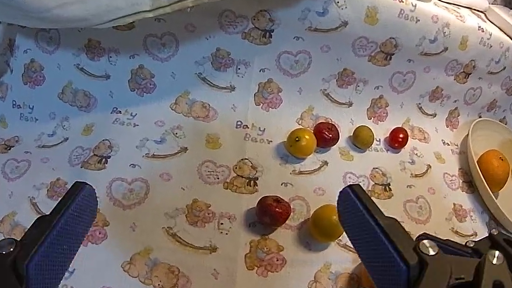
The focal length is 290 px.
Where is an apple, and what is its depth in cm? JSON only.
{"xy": [272, 210], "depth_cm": 19.2}
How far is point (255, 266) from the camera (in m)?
0.177
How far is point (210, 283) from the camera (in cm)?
16.6
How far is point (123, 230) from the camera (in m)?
0.192
